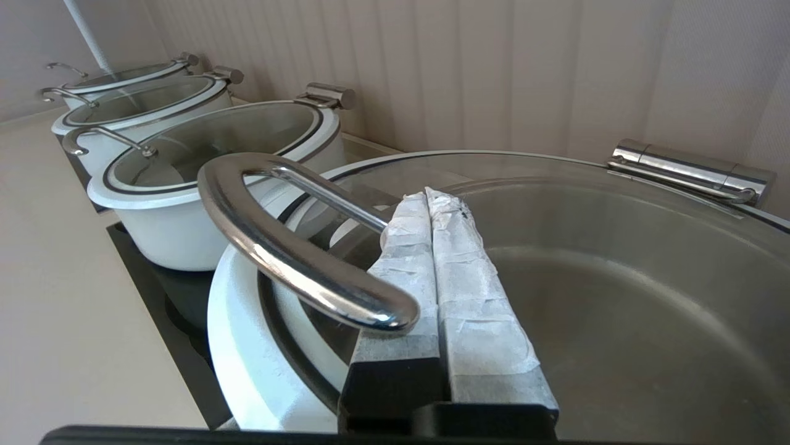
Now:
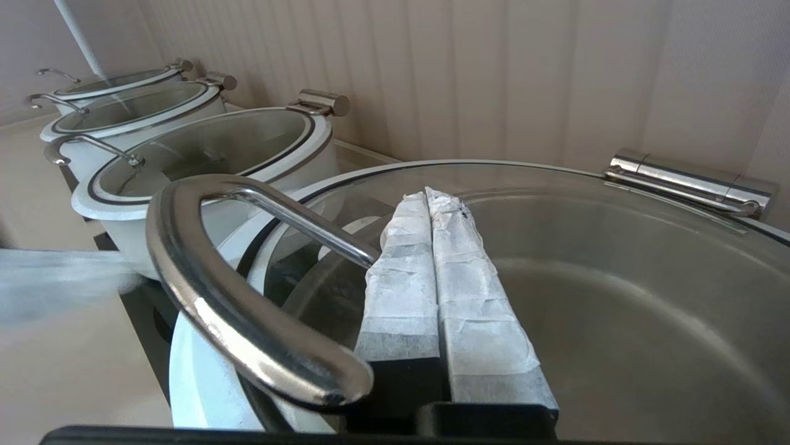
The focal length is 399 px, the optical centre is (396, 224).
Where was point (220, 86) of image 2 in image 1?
[226, 80]
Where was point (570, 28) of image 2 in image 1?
[574, 22]
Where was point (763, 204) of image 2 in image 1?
[759, 191]
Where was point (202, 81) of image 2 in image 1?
[209, 75]
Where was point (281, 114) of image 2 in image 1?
[289, 107]
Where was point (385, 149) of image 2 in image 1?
[390, 142]
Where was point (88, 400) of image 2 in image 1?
[107, 381]
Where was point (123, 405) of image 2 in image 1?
[141, 386]
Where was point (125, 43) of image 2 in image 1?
[131, 38]
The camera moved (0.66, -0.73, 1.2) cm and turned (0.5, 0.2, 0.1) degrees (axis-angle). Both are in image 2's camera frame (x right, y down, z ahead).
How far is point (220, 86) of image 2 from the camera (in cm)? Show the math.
Match in image 1: (226, 80)
Lens distortion: small
Without the rotation = (226, 80) rotated by (-0.5, -0.2, -0.1) degrees = (225, 84)
Parallax in x = 225 - 220 = 5 px, too small to triangulate
Depth by eye ≈ 82.8 cm
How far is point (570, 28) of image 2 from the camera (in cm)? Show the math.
Match in image 1: (574, 22)
Lens distortion: small
Without the rotation = (574, 22) rotated by (-0.5, -0.2, -0.1) degrees = (571, 26)
Parallax in y = 26 - 28 = -2 px, too small to triangulate
Depth by eye ≈ 36.0 cm
